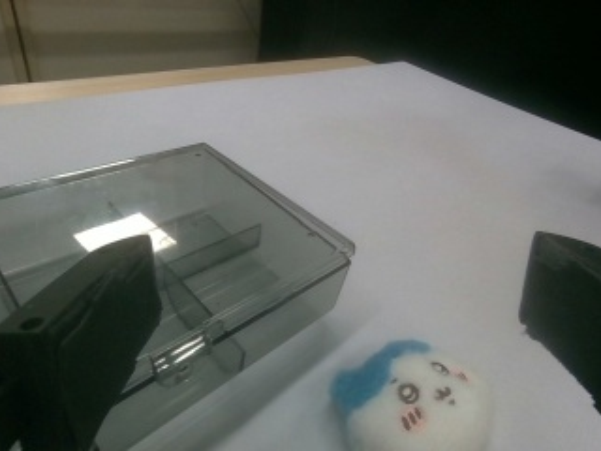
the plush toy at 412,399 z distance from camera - 6.1 inches
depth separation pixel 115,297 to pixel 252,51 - 68.0 inches
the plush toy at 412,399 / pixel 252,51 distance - 73.4 inches
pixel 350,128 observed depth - 16.9 inches
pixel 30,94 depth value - 16.1 inches
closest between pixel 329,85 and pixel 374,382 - pixel 374,382
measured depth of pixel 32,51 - 48.6 inches
